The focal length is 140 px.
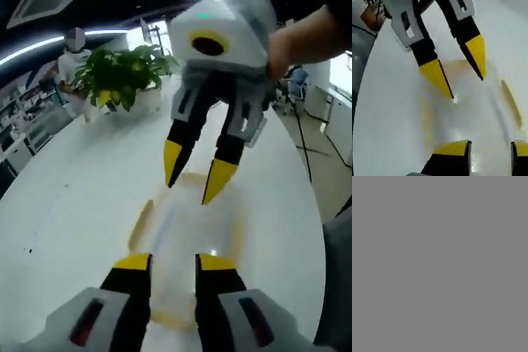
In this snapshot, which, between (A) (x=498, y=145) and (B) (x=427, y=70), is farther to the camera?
(A) (x=498, y=145)

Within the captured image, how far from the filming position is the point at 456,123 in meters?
0.24

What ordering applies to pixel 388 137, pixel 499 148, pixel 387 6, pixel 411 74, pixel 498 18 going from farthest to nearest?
pixel 498 18
pixel 411 74
pixel 388 137
pixel 499 148
pixel 387 6

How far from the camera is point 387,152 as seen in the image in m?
0.23

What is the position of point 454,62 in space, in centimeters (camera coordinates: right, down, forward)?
(3.1, -5.5, 31.3)

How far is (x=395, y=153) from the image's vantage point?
0.741 feet

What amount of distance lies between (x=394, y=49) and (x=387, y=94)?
0.485ft

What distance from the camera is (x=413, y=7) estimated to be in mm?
126

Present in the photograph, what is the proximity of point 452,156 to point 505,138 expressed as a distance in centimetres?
15.2

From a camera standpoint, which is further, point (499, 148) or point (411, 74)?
point (411, 74)

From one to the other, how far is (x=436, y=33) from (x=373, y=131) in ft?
0.96

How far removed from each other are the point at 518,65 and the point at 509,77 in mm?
45

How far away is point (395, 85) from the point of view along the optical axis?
307 millimetres

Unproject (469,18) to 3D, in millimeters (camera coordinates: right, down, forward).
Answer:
(27, -72, 137)

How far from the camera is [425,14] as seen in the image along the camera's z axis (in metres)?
0.48

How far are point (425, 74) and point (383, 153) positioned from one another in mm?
177

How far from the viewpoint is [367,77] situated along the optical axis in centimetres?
34.4

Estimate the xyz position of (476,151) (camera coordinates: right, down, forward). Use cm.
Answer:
(5.1, 9.8, 20.3)

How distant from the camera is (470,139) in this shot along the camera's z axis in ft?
0.71

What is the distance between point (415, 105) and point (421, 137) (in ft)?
0.20

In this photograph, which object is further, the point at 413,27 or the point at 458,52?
the point at 458,52

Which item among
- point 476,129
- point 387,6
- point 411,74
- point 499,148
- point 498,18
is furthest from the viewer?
point 498,18

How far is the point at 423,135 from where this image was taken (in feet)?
0.77
